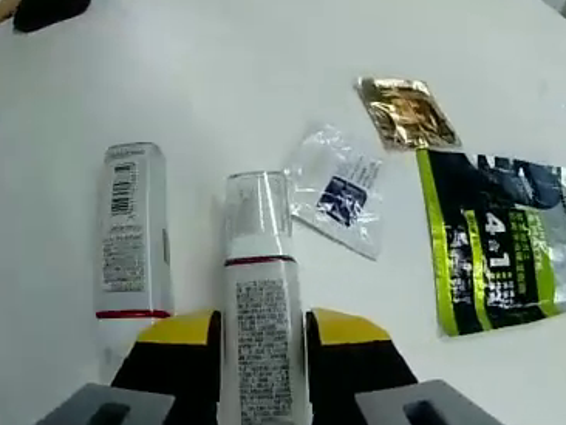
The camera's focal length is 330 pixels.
measured distance the point at (232,363) to the point at (543,155) (centimetres) = 28
the point at (23,104) ↔ the point at (413,268) distance (centimetres) = 29
more distant: the point at (535,173) or the point at (232,363) = point at (535,173)
measured depth of the point at (23,104) (centimetres) = 18
range delta the point at (497,25) minus the point at (413,268) (centimetres) = 18
measured depth of the point at (543,155) (centimetres) = 21
the point at (238,48) camera distance (centimetres) = 23
